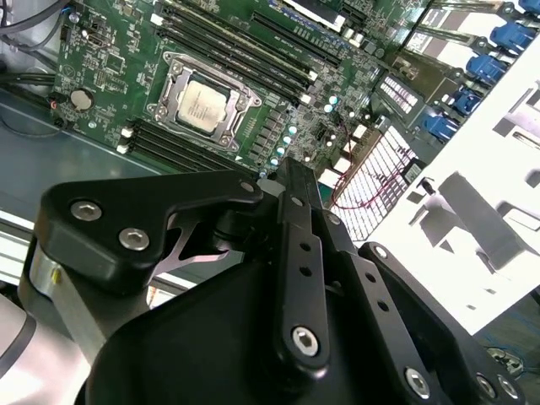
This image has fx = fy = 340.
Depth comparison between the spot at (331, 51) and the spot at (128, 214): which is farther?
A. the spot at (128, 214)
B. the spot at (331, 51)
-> B.
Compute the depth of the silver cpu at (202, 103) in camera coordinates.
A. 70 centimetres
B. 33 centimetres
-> B.
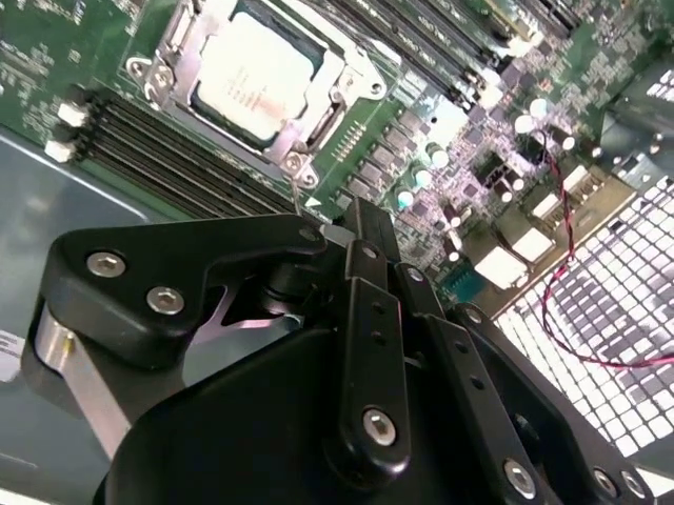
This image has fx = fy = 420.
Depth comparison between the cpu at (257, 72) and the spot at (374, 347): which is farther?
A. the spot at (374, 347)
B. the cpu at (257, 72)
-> B.
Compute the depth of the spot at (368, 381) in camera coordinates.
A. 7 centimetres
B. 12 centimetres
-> A.
